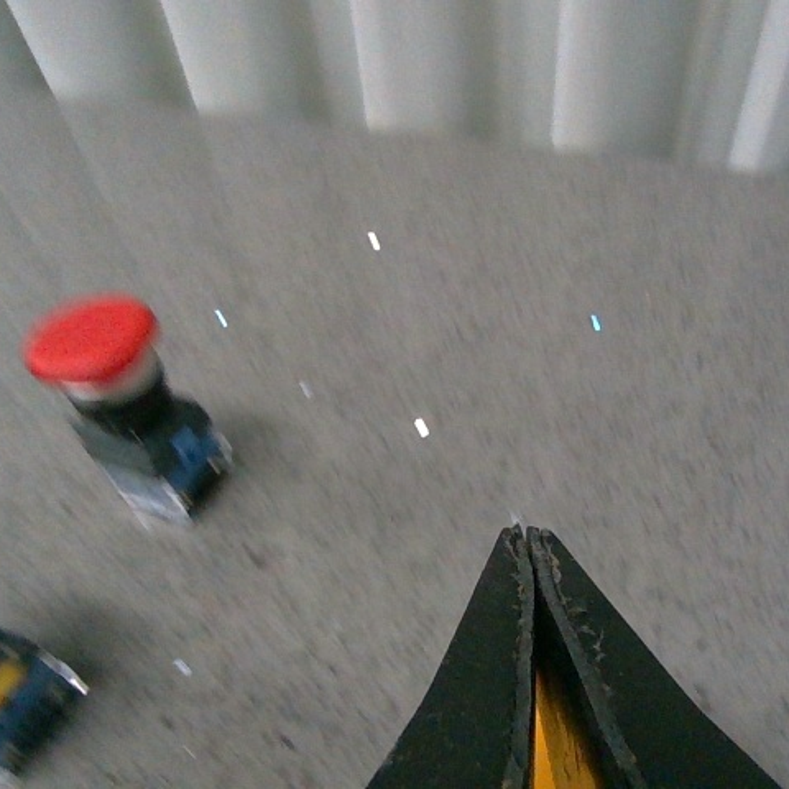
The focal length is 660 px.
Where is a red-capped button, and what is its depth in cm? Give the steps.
Location: (89, 341)
Edge pixels: (27, 338), (153, 338)
Size in the image = 153 - 27 = 126 px
True size ≈ 4.0 cm
Depth = focal length × true size / size in the image = 660 × 4.0 / 126 = 21.0 cm
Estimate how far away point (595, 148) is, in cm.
44.9
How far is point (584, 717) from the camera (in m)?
0.067
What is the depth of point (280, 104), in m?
0.523
